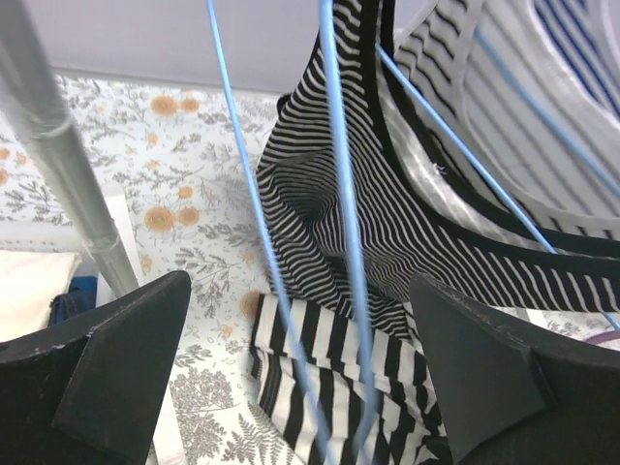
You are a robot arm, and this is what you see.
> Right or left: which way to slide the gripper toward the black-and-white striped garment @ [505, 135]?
right
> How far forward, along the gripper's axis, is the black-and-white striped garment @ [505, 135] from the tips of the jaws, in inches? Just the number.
7.2
